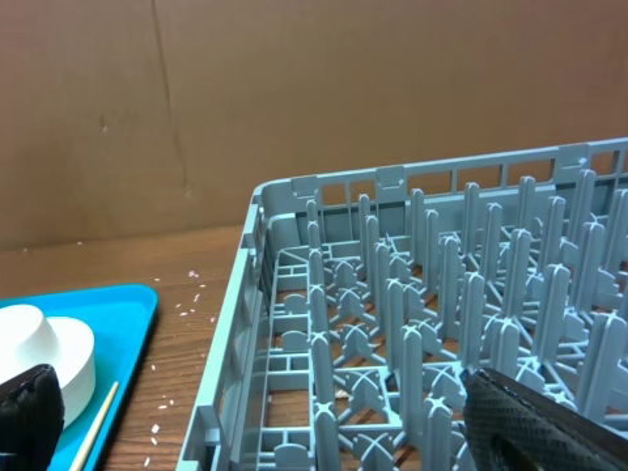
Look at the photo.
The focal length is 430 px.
Q1. Looking at the image, how far left or right of the fingertips is the grey rack located at column 517, row 276?
A1. right by 20.5 centimetres

Q2. What distance along the pointing axis separates the jaws from the grey rack located at column 517, row 276?
A2. 22.4 centimetres

Q3. Which side would I find the teal tray located at column 115, row 308 on relative to my fingers, left or right?
A3. left

Q4. what's the forward distance to the teal tray located at column 115, row 308 from the fingertips along the tool axis
A4. 32.5 centimetres

